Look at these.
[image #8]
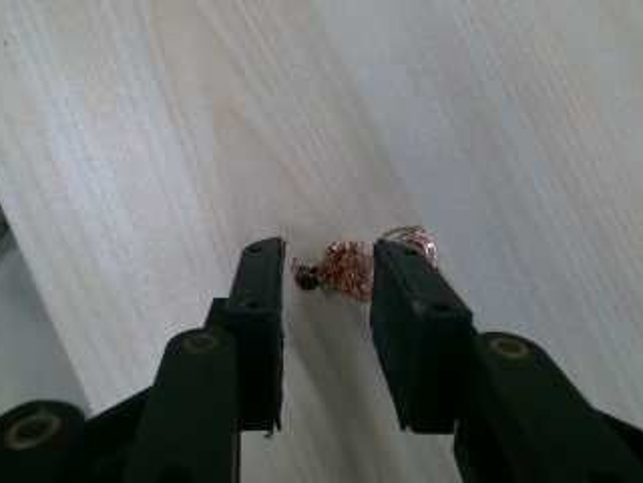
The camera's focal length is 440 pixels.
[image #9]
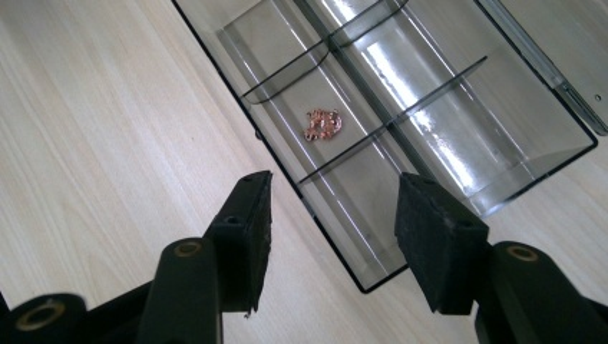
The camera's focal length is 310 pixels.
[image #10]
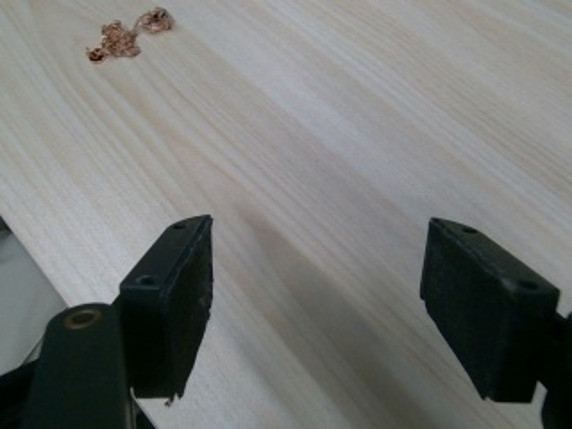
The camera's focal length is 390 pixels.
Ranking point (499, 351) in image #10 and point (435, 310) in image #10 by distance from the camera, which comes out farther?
Point (435, 310) in image #10.

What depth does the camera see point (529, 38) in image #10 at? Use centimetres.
14.3 cm.

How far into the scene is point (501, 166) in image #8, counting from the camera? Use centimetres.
12.6 cm.

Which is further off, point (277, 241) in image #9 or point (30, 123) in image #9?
Point (30, 123) in image #9.

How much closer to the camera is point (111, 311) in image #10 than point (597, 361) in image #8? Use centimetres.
6.1 cm.

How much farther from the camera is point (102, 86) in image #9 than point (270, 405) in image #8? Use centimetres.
14.1 cm.

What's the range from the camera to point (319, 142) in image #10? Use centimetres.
14.3 cm.

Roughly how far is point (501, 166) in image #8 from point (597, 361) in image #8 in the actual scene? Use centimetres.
6.0 cm.

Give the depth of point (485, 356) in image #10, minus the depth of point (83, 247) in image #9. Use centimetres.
-13.5 cm.

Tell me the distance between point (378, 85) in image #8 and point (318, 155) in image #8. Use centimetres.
2.6 cm.

